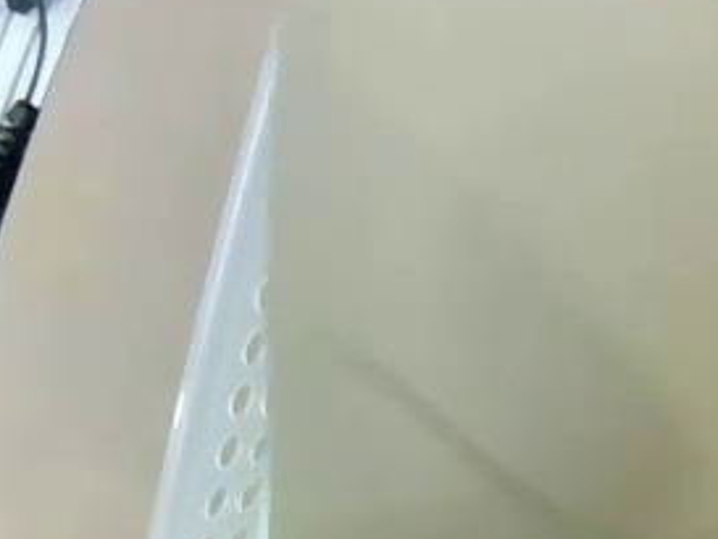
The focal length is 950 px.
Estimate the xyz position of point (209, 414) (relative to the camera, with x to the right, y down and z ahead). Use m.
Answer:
(-0.032, 0.030, 0.200)

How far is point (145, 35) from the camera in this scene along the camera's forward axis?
316mm

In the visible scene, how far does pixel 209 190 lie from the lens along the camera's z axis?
294mm

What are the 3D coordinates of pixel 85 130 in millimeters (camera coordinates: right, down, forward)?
(-94, -50, 321)

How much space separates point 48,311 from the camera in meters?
0.32

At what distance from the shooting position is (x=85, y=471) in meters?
0.30

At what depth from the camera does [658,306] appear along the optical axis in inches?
3.16

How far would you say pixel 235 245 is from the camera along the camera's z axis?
19.6 centimetres

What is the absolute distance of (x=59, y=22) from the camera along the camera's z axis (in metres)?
0.53

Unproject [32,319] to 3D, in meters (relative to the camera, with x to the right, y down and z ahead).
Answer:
(-0.113, 0.015, 0.320)

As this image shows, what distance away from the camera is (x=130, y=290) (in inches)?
11.90

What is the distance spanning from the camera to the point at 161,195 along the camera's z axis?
30.2 centimetres
